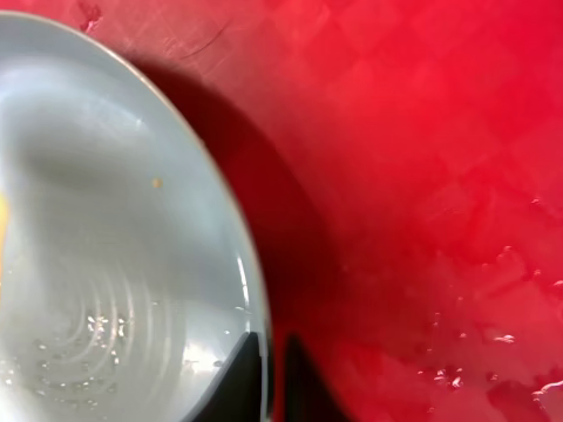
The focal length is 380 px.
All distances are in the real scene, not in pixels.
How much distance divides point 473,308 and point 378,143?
0.05 m

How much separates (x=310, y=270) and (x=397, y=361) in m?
0.03

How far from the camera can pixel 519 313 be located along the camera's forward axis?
92 millimetres

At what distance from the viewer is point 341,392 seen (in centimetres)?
10.8

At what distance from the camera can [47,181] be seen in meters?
0.12

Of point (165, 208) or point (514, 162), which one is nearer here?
point (514, 162)

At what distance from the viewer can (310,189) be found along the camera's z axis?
0.10m

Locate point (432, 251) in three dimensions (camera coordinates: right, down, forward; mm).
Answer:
(38, 10, 96)

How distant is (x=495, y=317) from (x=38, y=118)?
0.476ft

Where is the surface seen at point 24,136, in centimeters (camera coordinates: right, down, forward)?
(-8.6, -2.5, 12.3)

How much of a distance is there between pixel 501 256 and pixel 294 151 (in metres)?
0.06

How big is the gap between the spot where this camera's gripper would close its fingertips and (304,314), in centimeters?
1.7

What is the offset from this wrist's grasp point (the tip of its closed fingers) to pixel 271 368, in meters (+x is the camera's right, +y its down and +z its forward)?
(0.000, 0.010, 0.013)

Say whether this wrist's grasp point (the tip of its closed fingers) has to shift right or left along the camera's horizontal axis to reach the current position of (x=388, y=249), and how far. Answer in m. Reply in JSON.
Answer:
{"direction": "right", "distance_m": 0.030}

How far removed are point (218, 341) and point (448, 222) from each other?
0.07 metres

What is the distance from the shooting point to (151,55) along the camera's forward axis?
0.372ft

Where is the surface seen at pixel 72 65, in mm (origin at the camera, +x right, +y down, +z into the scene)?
(-64, -45, 114)

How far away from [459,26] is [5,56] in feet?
0.44

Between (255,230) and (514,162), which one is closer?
(514,162)

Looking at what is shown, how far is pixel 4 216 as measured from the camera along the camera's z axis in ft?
0.43

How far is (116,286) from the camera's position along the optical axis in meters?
0.12

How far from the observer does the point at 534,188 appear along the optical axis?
0.288ft

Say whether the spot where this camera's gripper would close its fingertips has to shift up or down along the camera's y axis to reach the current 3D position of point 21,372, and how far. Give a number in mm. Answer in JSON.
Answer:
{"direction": "down", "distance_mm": 26}

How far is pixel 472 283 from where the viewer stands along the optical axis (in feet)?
0.31
